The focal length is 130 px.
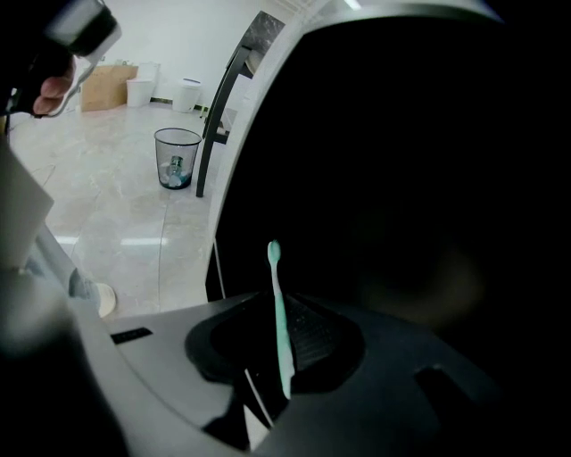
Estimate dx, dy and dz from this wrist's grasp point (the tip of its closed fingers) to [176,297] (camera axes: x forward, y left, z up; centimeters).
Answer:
(26.2, 34.6, -18.9)

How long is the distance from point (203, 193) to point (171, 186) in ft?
0.612

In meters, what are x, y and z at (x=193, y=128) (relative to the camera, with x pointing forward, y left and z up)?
(1.191, 0.981, 1.145)

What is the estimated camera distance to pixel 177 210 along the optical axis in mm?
573

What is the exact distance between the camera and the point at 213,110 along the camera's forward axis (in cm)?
38.6

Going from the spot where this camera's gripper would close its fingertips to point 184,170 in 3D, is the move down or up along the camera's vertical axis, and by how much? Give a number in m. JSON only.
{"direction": "up", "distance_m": 0.356}

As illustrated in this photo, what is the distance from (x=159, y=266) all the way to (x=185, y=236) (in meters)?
0.166

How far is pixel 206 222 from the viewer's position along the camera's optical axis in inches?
24.06

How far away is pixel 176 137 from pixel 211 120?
0.319 m

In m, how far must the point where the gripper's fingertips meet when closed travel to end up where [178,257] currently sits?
0.520

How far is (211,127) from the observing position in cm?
43.7

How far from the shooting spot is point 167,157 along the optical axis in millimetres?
482

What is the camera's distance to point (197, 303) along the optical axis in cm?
39.4

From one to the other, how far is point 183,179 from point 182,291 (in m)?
0.574

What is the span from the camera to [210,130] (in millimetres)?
447

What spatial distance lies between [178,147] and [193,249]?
45.5 centimetres

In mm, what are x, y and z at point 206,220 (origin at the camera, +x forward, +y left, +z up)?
(620, 354, 39)

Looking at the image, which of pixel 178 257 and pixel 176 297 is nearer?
pixel 176 297

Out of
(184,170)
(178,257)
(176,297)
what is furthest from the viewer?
(184,170)

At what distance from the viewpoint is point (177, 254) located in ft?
1.501

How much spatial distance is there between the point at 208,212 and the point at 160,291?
0.428m

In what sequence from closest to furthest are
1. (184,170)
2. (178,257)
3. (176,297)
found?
1. (176,297)
2. (178,257)
3. (184,170)

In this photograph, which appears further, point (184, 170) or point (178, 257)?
point (184, 170)

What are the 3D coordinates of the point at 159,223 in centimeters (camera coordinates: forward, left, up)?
(48.4, 52.8, 1.9)

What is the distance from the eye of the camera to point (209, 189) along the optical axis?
75.4cm
